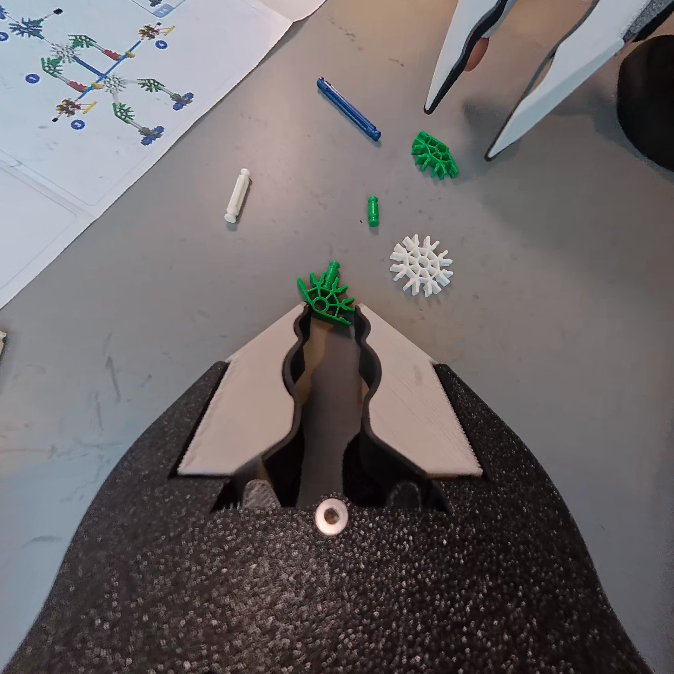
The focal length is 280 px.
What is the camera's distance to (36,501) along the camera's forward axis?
0.118 metres

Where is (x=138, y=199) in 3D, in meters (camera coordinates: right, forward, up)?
(-0.109, 0.154, 0.075)

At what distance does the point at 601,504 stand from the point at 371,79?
12.03 inches

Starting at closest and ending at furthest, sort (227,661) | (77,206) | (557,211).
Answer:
1. (227,661)
2. (77,206)
3. (557,211)

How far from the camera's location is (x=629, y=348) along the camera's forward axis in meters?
0.184

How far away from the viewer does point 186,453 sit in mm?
67

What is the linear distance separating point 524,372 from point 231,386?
0.166 metres

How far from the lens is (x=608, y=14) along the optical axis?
12.9 centimetres

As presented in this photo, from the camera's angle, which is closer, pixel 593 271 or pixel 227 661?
pixel 227 661

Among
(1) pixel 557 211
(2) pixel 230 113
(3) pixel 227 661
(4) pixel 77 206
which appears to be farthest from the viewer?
(1) pixel 557 211

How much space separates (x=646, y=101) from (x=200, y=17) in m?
0.335

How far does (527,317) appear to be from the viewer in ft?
0.583

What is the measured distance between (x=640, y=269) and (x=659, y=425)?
10.7 centimetres

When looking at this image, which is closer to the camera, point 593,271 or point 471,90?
point 593,271

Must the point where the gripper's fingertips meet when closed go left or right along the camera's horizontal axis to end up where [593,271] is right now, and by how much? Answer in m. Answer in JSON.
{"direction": "right", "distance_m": 0.176}

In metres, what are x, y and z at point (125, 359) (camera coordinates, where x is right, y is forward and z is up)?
(-0.101, 0.136, -0.011)

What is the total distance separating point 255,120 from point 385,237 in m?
0.111

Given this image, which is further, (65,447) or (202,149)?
(202,149)

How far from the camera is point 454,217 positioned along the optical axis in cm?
18.6

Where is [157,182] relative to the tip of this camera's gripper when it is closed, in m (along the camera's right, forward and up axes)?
(-0.101, 0.006, 0.072)

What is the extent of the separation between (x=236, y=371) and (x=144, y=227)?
0.380ft

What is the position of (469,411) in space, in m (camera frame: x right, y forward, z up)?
(0.037, 0.079, -0.021)

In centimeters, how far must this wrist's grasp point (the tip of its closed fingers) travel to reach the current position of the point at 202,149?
12.6

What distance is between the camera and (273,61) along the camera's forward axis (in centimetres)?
19.1

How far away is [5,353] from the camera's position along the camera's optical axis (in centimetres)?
12.8

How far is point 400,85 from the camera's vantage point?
205mm

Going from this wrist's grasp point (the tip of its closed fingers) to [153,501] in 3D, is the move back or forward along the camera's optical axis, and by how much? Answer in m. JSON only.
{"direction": "back", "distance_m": 0.095}
